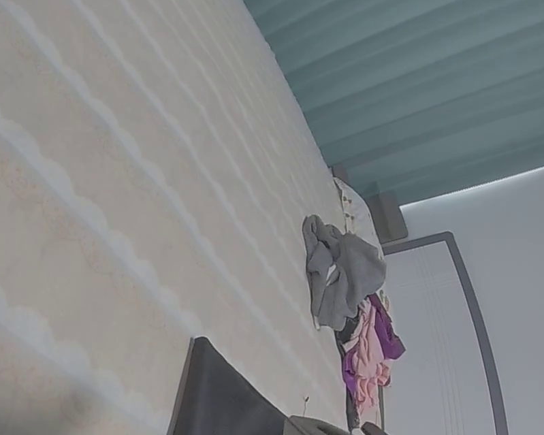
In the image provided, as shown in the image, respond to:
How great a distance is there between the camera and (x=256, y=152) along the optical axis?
542 mm

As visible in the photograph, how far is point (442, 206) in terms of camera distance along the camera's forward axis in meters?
1.91

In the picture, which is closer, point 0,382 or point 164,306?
point 0,382

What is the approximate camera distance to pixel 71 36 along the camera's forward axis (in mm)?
208

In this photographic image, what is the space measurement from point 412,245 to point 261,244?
1.49 m

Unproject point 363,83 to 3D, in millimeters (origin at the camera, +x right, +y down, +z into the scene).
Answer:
(430, -586, 1623)

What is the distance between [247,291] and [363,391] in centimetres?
59.3

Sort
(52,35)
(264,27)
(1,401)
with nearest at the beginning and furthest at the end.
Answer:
(1,401)
(52,35)
(264,27)

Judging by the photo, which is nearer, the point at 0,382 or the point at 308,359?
the point at 0,382

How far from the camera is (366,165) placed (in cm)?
191.2

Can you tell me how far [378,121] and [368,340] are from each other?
1220mm

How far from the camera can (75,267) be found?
0.516ft

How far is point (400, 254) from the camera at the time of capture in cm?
173.1

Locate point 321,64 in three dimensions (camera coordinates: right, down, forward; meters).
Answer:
(0.241, -0.656, 1.568)

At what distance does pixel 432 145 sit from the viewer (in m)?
1.80

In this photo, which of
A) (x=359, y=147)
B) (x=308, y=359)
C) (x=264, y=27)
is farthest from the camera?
(x=359, y=147)

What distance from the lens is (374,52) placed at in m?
1.53

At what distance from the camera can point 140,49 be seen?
0.976 feet

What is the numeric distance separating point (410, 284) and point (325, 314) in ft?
3.73

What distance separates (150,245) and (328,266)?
46.5 centimetres

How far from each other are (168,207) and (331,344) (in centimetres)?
54.2

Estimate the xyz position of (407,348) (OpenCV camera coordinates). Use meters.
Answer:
(0.554, 0.485, 1.383)

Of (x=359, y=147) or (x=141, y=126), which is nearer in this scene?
(x=141, y=126)
